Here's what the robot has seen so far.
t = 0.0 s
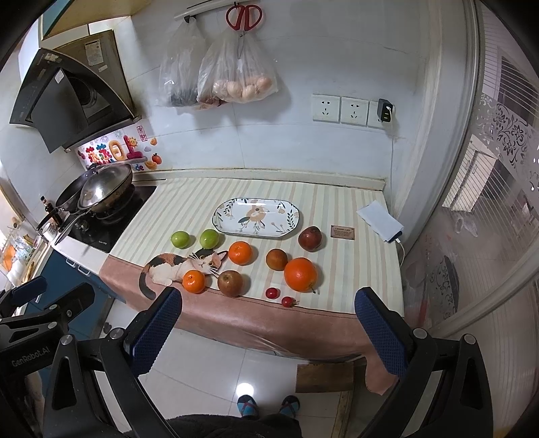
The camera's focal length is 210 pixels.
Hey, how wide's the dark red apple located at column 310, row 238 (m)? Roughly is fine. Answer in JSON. {"answer_m": 0.06}
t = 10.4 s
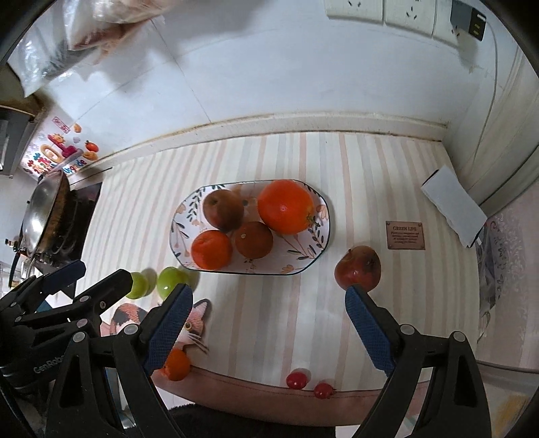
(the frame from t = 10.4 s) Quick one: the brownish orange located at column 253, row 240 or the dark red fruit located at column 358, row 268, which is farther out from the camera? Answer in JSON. {"answer": "brownish orange"}
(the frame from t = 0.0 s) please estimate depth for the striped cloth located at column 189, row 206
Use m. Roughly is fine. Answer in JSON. {"answer_m": 0.77}
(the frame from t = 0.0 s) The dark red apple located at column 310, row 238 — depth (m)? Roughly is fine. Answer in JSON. {"answer_m": 0.54}
